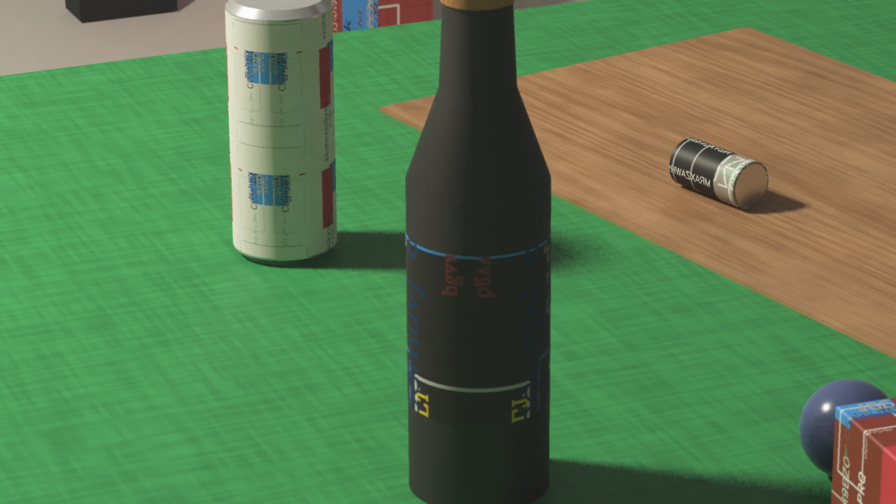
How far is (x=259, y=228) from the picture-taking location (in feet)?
4.963

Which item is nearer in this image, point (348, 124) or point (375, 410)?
point (375, 410)

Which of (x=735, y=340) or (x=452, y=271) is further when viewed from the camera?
(x=735, y=340)

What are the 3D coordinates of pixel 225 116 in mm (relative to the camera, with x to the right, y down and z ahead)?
(-129, -78, 1740)

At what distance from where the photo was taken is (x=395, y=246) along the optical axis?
154.6 cm

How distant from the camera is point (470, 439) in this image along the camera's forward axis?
1.246 metres

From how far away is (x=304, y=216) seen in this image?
1.511 m

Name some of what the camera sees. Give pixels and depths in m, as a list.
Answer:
- battery (719, 173): 1.583 m

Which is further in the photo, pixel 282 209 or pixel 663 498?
pixel 282 209

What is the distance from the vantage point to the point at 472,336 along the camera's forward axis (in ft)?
4.031

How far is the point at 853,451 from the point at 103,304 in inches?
18.17

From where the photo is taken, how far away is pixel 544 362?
4.108 feet

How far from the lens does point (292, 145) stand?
1.495 metres

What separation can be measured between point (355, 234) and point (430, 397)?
1.066 feet

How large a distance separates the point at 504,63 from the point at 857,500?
223 mm

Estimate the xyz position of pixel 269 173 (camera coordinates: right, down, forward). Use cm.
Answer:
(-8.9, -3.9, 150.0)

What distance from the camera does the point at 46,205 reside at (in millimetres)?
1605

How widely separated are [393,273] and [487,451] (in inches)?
10.87
